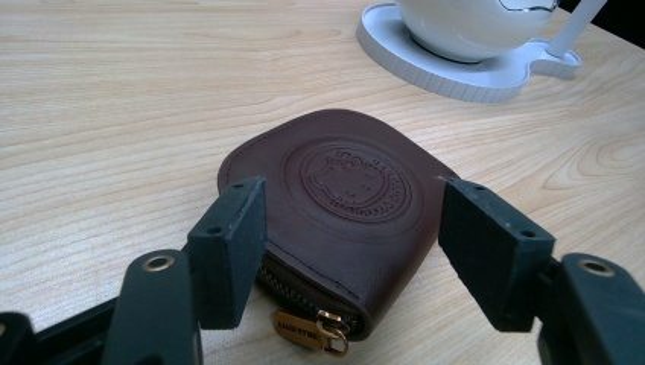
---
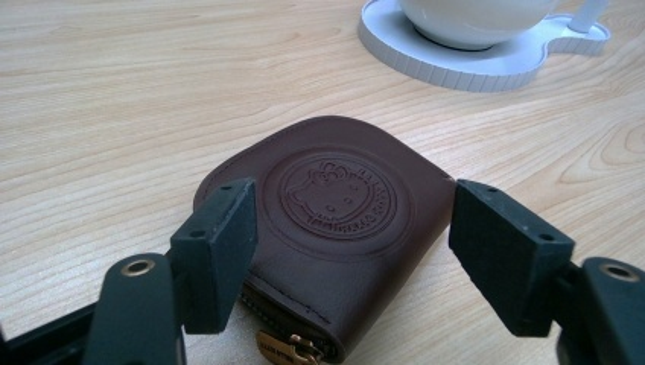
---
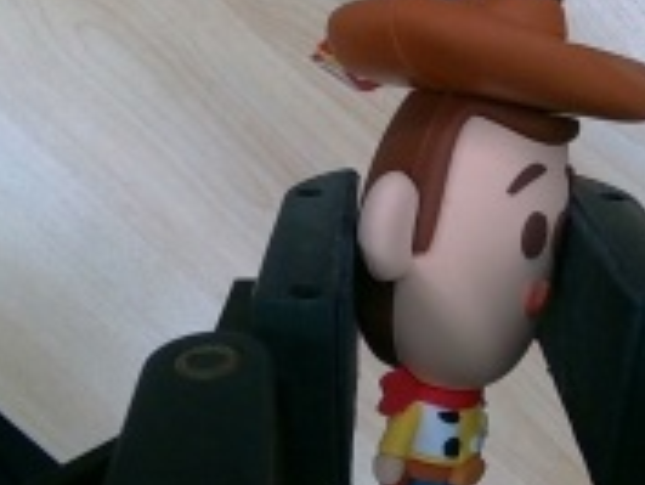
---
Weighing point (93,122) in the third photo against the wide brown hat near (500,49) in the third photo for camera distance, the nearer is the wide brown hat near (500,49) in the third photo.
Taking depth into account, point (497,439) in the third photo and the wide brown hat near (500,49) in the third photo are 26 cm apart.
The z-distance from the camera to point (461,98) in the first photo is 27 cm.
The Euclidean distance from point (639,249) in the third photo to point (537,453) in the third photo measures 25 cm.
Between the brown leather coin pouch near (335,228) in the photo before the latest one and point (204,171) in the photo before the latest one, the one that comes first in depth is the brown leather coin pouch near (335,228) in the photo before the latest one.
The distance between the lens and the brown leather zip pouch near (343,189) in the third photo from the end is 14 cm.
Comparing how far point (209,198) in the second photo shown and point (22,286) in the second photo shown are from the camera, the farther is point (22,286) in the second photo shown.
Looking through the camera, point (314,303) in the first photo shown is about 11 cm away.
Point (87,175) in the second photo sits 17 cm from the camera.
